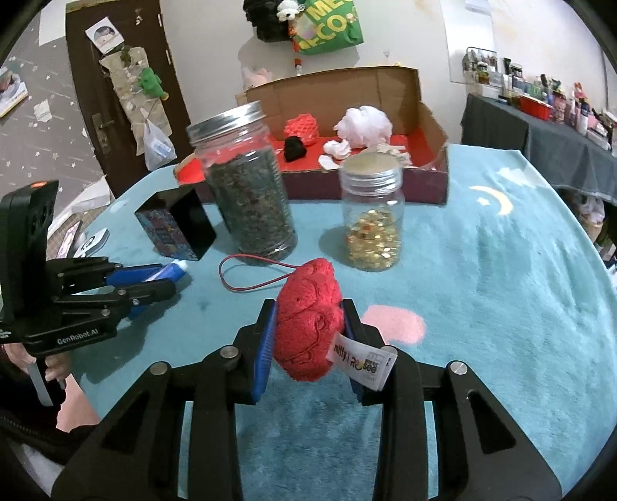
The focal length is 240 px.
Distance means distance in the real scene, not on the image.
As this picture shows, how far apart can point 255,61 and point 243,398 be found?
1.56 m

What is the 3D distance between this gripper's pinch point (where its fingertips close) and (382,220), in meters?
0.07

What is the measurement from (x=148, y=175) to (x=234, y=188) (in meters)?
0.67

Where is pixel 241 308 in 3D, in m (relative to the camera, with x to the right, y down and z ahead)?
(-0.049, 0.047, 0.171)

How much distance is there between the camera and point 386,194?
13.6 cm

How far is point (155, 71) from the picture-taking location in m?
1.05

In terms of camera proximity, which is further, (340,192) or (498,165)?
(498,165)

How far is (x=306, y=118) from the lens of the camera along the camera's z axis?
1.315 ft

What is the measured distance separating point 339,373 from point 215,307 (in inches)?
4.27

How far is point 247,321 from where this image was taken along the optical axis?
0.524 ft

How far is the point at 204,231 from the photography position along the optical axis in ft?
0.76

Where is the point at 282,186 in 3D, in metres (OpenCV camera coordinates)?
(-0.019, -0.046, 0.181)

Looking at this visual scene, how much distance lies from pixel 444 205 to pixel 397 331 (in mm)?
157

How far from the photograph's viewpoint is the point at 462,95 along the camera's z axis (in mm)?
862

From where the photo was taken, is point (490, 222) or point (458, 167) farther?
point (458, 167)

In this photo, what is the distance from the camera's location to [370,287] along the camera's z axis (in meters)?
0.16

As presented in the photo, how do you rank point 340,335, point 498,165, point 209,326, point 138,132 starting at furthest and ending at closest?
point 138,132
point 498,165
point 209,326
point 340,335

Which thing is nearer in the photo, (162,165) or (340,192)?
(340,192)

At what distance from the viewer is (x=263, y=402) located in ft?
0.37

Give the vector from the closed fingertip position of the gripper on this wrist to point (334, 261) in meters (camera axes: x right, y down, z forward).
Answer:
(0.022, -0.024, 0.062)

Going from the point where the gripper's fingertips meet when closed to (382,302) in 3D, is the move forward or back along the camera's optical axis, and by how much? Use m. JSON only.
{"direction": "forward", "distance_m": 0.022}

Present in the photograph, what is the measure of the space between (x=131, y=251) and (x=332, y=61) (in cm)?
128.6

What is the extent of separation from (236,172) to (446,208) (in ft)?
0.67

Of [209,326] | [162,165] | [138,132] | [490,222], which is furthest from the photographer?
[162,165]

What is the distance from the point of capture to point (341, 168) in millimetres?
142

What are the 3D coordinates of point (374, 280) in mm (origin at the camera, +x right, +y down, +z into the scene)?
(50, 25, 167)

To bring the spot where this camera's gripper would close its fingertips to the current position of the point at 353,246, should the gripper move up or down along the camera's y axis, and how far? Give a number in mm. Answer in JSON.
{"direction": "up", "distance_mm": 36}
